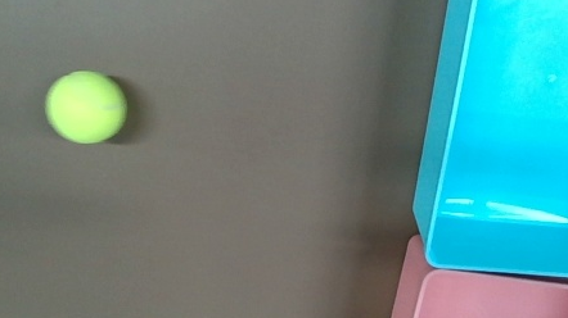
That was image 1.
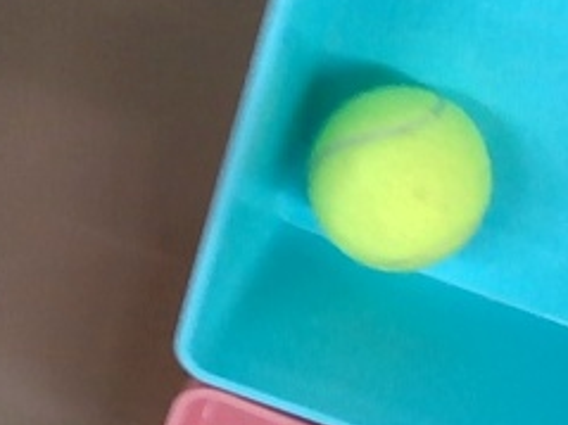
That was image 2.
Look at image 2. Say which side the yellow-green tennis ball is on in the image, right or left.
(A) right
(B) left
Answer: A
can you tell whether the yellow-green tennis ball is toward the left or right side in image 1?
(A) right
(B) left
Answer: B
